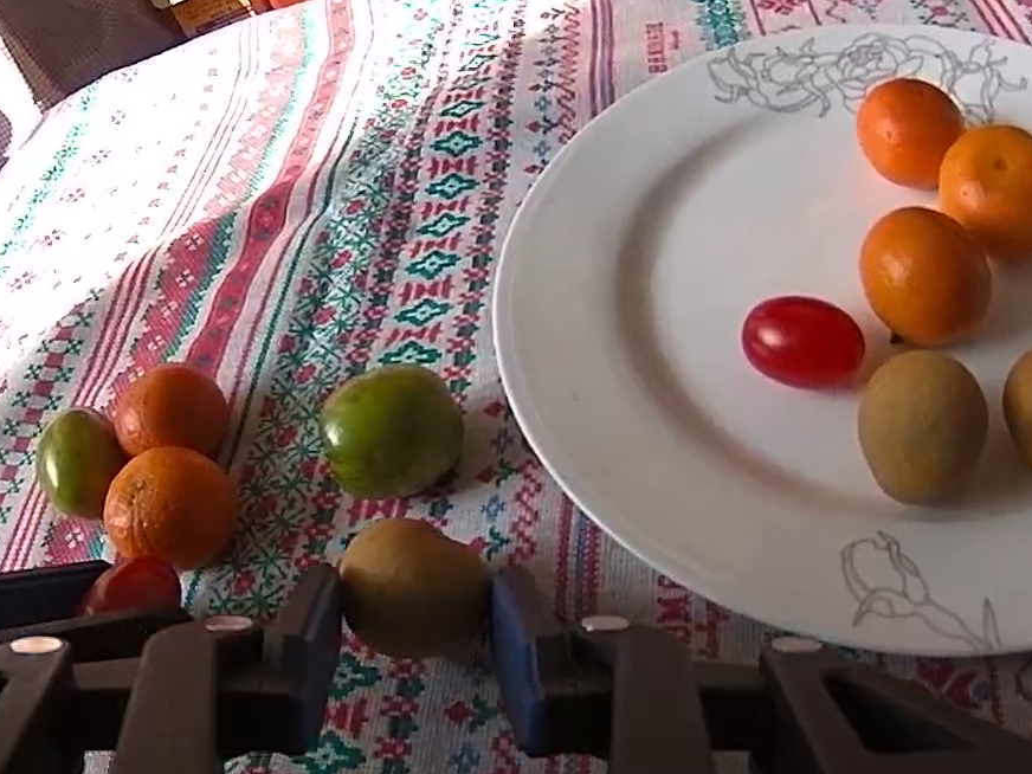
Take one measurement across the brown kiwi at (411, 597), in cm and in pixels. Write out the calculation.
Real size ≈ 2.3 cm
Edges: (404, 658), (421, 520)
Apparent size = √((421 − 404)² + (658 − 520)²) = 139 px
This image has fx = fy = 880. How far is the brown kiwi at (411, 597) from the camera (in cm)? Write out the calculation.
Distance from the camera = focal length × real size ÷ apparent size = 880 × 2.3 ÷ 139 = 14.6 cm
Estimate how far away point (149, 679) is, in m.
0.081
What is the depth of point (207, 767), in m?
0.067
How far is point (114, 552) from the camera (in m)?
0.224
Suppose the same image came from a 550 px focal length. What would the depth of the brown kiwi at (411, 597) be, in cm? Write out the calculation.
Distance from the camera = focal length × real size ÷ apparent size = 550 × 2.3 ÷ 139 = 9.1 cm
